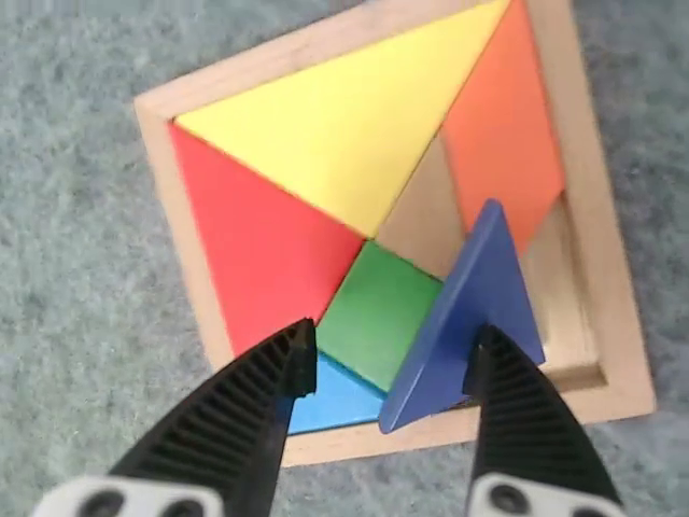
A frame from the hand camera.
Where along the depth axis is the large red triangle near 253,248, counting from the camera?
~14.3 centimetres
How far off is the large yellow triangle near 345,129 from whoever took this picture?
~13.1 centimetres
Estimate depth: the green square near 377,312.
~13.7 centimetres
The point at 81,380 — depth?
~17.8 centimetres
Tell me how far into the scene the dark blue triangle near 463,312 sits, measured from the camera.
~12.0 centimetres
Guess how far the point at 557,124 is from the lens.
~11.9 centimetres
